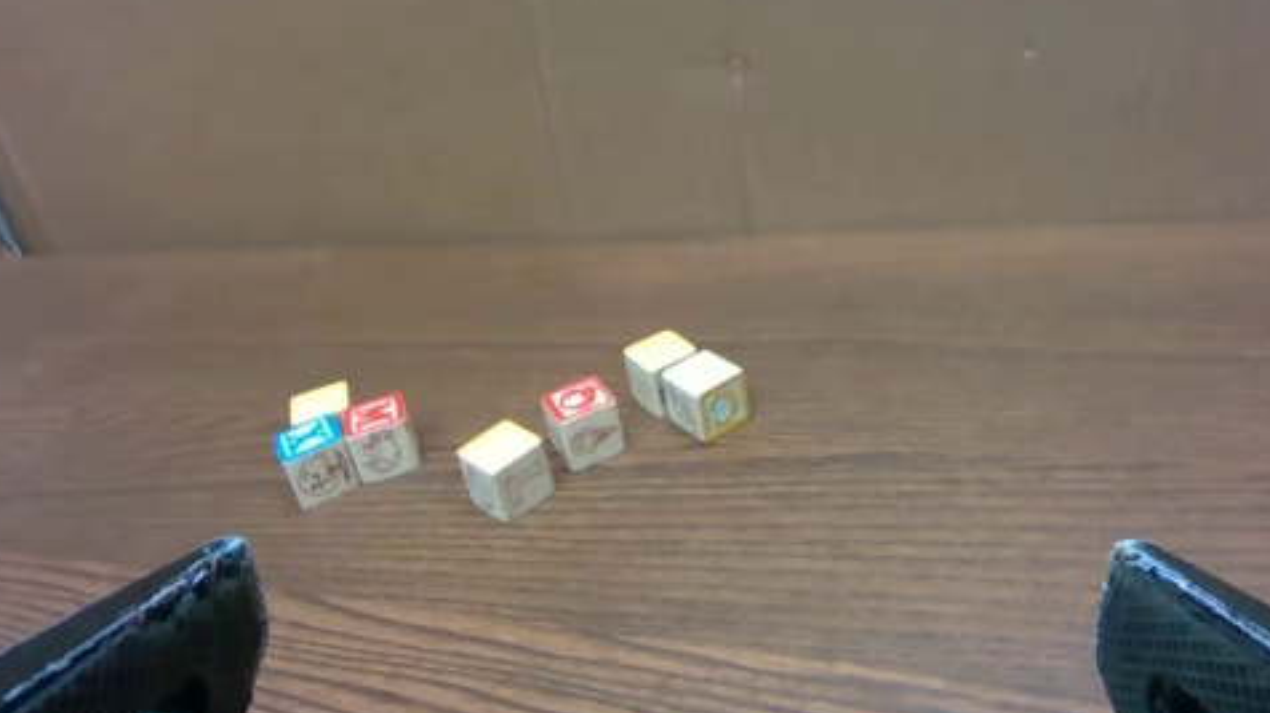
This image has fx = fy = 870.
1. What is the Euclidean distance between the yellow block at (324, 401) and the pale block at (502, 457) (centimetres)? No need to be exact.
13
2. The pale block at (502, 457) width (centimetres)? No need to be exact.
4
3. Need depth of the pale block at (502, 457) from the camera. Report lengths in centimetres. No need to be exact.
39
